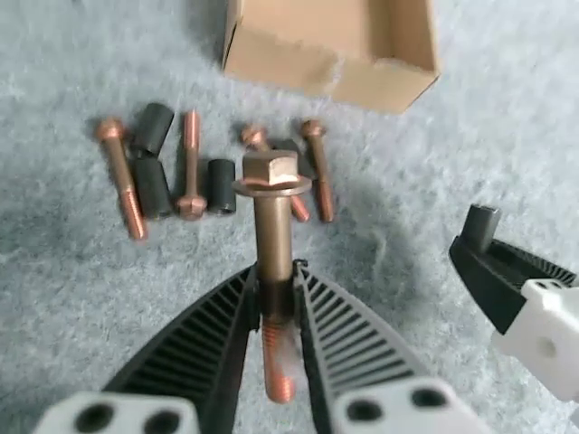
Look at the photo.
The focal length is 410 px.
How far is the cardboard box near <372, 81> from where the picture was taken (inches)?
11.2in
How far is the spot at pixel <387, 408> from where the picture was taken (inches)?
2.9in
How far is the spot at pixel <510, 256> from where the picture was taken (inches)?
9.6in
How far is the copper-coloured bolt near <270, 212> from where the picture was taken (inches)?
4.5in
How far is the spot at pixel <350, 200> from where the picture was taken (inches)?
11.3in
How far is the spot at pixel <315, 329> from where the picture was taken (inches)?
3.9in
